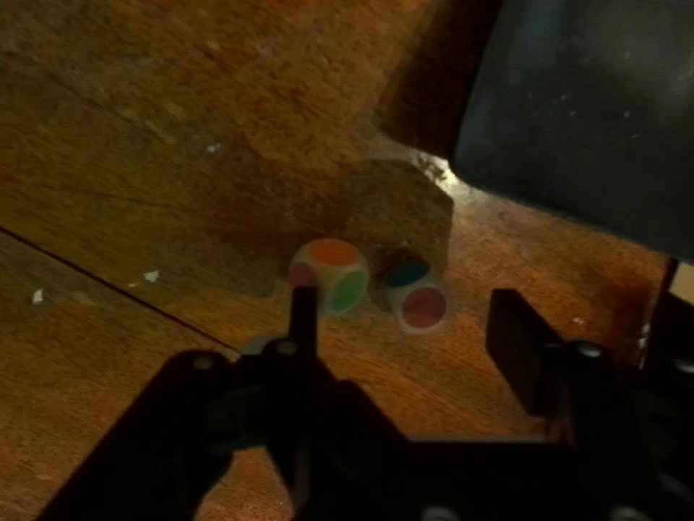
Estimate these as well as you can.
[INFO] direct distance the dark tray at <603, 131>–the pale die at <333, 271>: 0.095 meters
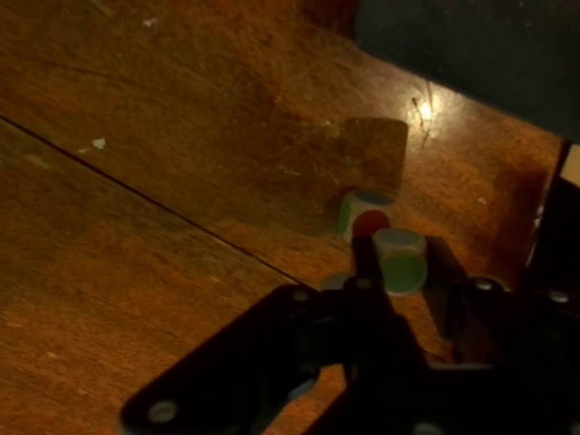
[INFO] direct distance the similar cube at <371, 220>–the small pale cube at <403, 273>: 0.031 meters
